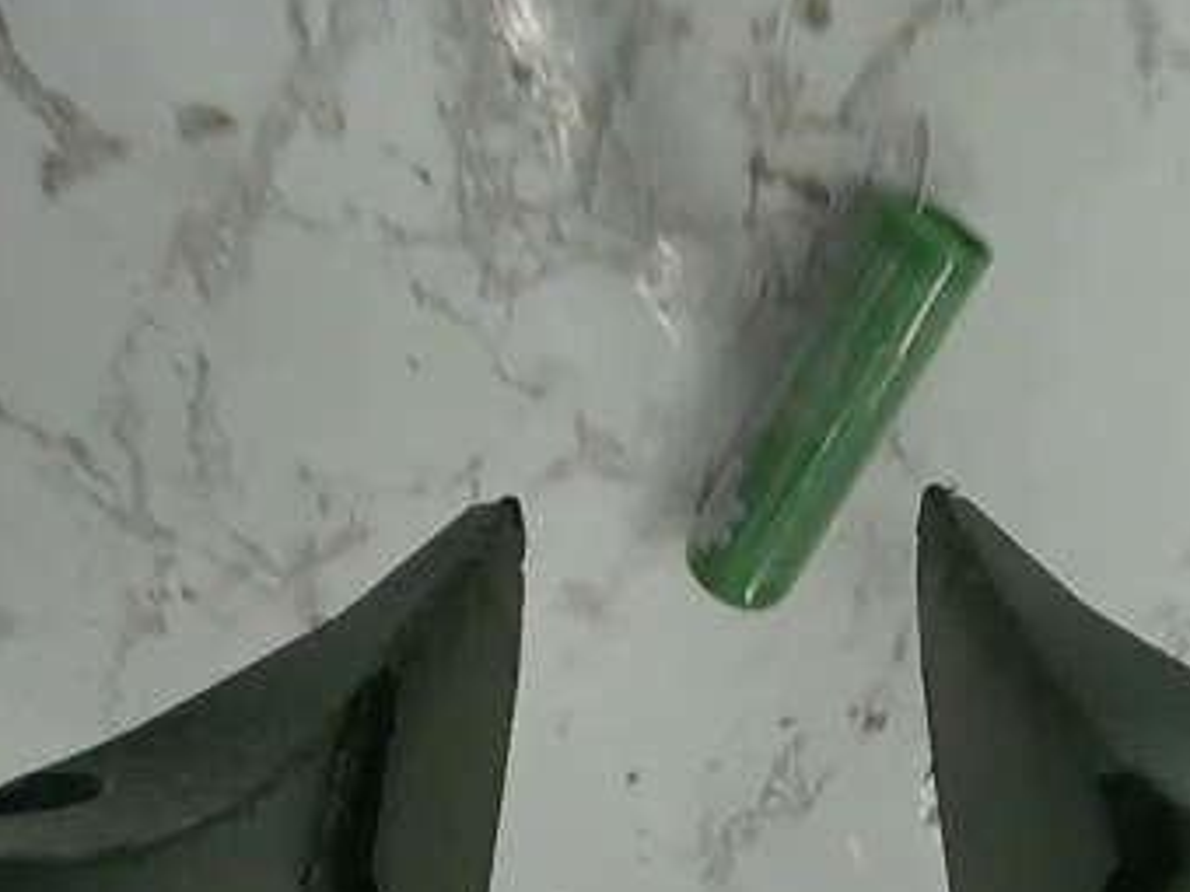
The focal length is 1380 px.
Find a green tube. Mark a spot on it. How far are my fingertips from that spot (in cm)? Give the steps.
Where the fingertips would meet: pixel (718, 530), depth ≈ 14.9 cm
Green tube: pixel (911, 264), depth ≈ 19.5 cm
Ahead = object depth − fingertip depth = 19.5 − 14.9 = 4.6 cm
Right of the fingertips ≈ 2.7 cm
Down from the fingertips ≈ -3.2 cm
Total distance = √(ahead² + right² + down²) = √(4.6² + 2.7² + (-3.2)²) = 6.2 cm
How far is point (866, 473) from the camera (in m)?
0.23
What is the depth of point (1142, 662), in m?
0.10
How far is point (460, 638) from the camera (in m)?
0.11
